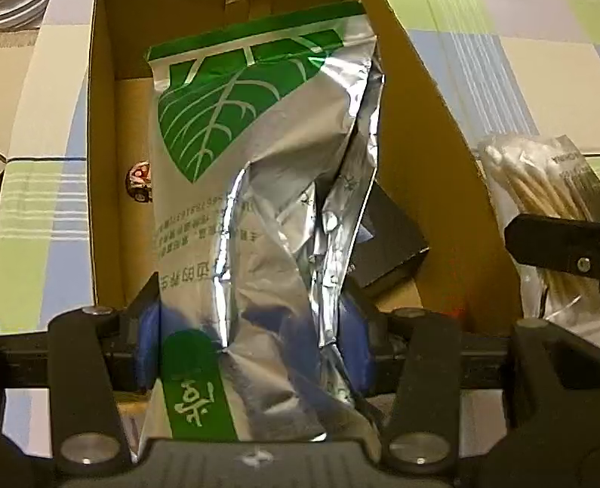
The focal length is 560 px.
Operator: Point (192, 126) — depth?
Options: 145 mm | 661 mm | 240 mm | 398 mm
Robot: 145 mm
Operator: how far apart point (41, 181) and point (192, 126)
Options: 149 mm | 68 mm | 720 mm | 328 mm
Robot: 328 mm
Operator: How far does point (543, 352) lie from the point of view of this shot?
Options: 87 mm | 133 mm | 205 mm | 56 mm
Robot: 87 mm
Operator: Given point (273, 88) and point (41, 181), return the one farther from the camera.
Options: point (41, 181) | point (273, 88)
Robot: point (41, 181)
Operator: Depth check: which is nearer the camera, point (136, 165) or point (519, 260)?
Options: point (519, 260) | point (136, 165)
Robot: point (519, 260)
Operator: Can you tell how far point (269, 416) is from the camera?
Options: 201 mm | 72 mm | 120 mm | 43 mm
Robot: 120 mm
